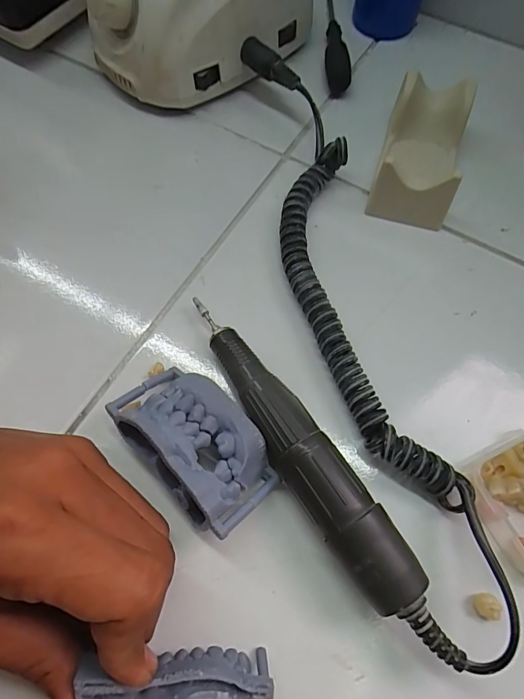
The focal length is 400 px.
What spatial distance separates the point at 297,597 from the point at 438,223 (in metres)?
0.222

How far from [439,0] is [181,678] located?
0.452m

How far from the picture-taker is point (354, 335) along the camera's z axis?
27.7 centimetres

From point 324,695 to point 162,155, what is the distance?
0.356 metres

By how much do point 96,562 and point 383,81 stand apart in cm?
35.4

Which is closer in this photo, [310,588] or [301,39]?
[310,588]

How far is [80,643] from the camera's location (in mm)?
151

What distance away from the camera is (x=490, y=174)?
26.7 cm

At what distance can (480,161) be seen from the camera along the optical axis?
0.270m

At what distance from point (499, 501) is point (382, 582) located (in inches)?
2.84

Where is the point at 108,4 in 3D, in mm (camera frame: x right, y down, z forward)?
(-86, -191, 232)

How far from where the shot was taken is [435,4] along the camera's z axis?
1.045 ft

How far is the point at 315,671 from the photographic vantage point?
16.7 centimetres

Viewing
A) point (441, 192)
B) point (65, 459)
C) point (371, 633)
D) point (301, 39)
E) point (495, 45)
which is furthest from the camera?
point (495, 45)

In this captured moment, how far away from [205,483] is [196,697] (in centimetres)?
7.9

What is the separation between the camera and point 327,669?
6.58 inches

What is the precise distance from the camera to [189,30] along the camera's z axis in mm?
246

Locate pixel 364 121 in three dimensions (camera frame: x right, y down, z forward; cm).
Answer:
(7.4, -16.5, 30.2)

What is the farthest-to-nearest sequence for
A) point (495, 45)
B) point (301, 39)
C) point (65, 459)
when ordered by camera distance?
point (495, 45), point (301, 39), point (65, 459)

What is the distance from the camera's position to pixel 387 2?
31.0 centimetres

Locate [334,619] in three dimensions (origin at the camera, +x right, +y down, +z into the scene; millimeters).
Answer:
(32, 119, 173)

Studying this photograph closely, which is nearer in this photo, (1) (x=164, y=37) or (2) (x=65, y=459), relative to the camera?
(2) (x=65, y=459)

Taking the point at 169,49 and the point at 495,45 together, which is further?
the point at 495,45
